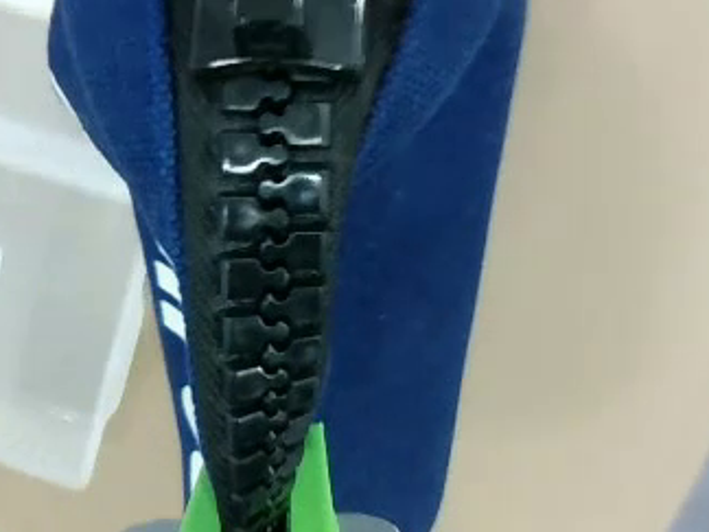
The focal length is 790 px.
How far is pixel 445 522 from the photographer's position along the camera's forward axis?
624mm

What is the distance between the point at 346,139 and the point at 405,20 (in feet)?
0.055

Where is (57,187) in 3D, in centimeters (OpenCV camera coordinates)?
(-21.0, -5.6, 53.5)

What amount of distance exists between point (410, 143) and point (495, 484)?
555mm

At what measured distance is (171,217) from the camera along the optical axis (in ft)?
0.308

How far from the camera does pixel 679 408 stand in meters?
0.614

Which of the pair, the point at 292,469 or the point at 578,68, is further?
the point at 578,68

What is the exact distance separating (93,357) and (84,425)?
5.6 centimetres

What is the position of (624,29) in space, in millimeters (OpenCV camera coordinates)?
(198, -167, 534)

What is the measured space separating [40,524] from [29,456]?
0.119m

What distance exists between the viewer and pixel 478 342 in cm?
58.6

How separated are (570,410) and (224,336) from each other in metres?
0.555

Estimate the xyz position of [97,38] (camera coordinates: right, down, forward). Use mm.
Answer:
(-31, -28, 90)

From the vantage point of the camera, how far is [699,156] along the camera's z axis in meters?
0.562

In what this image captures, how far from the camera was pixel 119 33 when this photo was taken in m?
0.089

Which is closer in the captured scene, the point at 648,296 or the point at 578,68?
the point at 578,68

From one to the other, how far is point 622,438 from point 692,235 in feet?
0.565

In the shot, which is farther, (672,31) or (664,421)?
(664,421)

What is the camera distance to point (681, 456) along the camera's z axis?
24.67 inches

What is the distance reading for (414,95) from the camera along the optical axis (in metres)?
0.096

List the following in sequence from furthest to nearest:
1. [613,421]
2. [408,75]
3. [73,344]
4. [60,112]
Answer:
1. [613,421]
2. [73,344]
3. [60,112]
4. [408,75]

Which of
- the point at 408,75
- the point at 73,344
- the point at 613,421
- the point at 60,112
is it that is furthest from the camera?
the point at 613,421

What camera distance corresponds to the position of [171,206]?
93 mm
